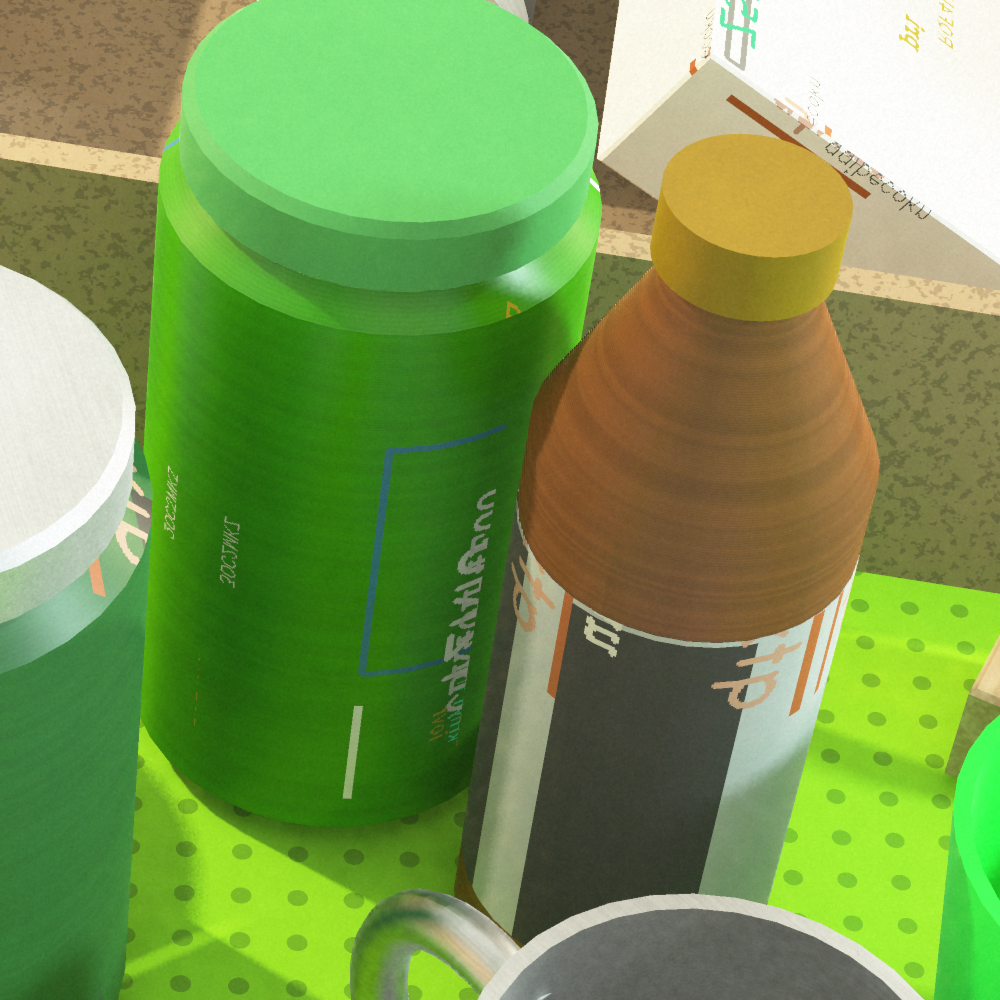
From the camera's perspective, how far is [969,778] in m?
0.571

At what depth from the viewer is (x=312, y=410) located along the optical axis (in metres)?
0.578

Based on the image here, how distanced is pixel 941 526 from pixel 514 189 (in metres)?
0.184

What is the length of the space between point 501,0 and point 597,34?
0.085 meters

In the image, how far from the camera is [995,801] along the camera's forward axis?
23.22 inches

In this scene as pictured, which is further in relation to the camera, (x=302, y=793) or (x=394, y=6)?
(x=302, y=793)

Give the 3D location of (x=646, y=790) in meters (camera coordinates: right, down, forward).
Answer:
(0.025, 0.050, 0.587)

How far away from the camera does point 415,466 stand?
0.588 m

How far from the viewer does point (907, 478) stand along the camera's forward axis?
707 mm

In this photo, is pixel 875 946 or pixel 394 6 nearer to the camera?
pixel 394 6

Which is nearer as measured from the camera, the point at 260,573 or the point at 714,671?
the point at 714,671

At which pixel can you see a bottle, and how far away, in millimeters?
(677, 560), 549 millimeters

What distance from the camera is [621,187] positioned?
80.5 centimetres

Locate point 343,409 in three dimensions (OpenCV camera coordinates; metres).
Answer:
(-0.026, -0.015, 0.577)

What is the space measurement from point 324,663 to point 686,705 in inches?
3.14

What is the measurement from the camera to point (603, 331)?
21.89 inches

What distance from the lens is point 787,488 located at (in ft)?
1.795

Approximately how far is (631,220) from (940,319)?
0.446 feet
